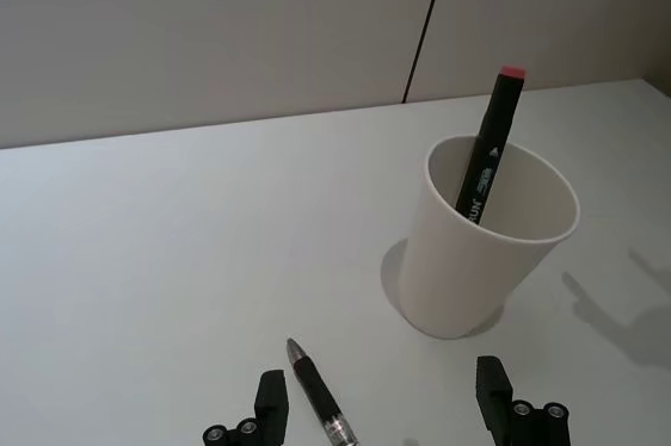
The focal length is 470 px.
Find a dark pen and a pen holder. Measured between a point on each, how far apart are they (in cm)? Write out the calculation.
Dark pen: pixel (326, 407), depth: about 24.9 cm
Pen holder: pixel (456, 279), depth: about 25.5 cm
Offset across the image: about 9.7 cm
Depth offset = 25.5 - 24.9 = 0.6 cm
Distance = sqrt(offset across the image^2 + depth offset^2) = sqrt(9.7^2 + 0.6^2) = 9.7 cm
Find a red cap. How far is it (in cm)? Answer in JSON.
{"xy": [512, 72], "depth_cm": 25.3}
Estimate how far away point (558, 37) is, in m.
0.546
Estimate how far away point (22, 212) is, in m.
0.294
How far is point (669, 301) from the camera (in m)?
0.379
